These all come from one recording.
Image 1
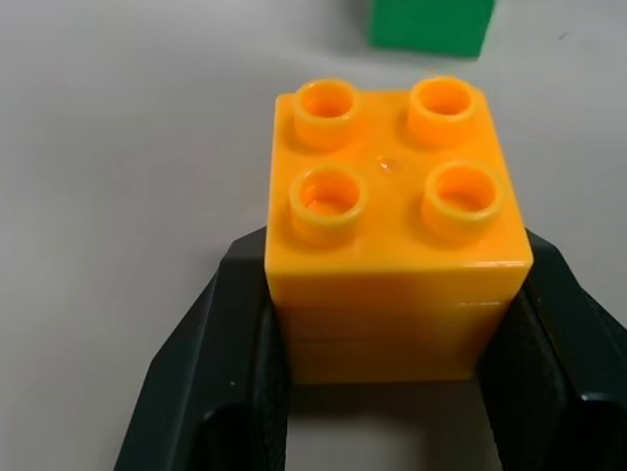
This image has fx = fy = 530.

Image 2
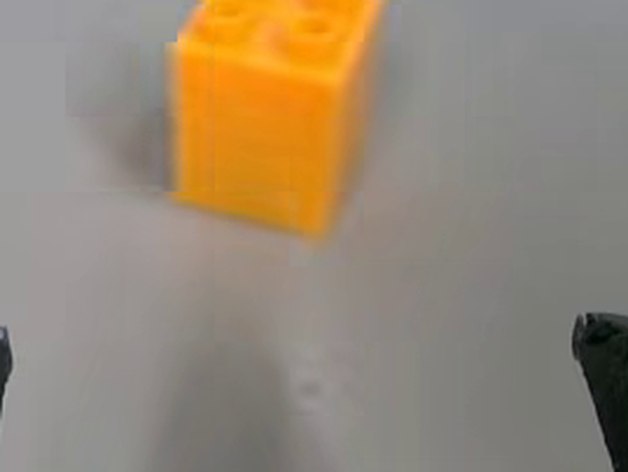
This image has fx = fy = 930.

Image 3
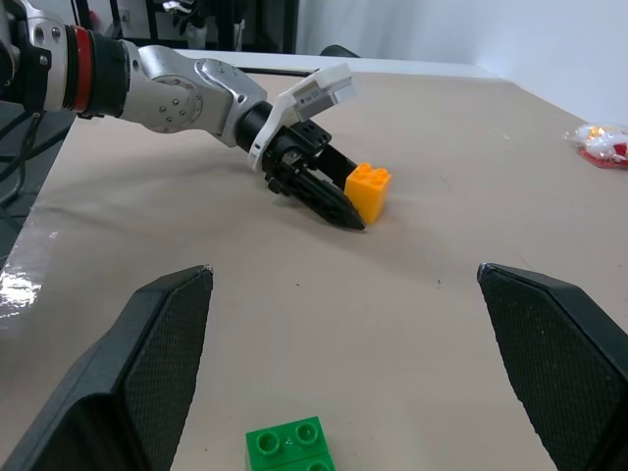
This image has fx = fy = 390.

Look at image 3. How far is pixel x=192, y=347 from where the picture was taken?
About 3.4 inches.
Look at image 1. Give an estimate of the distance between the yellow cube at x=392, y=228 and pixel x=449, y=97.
The distance is about 1.1 inches.
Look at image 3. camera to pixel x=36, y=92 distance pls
Around 10.4 inches.
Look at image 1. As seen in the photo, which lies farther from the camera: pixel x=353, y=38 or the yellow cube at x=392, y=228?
Pixel x=353, y=38 lies farther out.
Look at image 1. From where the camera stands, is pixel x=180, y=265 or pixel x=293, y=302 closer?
Pixel x=293, y=302 is closest.
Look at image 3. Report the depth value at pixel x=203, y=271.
It's roughly 3.8 inches from the lens.
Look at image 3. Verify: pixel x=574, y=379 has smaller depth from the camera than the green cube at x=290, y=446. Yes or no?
yes
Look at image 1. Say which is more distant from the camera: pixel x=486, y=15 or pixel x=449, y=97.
Pixel x=486, y=15 is deeper.
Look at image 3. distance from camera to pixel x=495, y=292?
Around 3.7 inches.
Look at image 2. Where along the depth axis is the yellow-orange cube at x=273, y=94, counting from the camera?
6.6 inches.
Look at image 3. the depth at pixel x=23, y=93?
Looks like 10.3 inches.
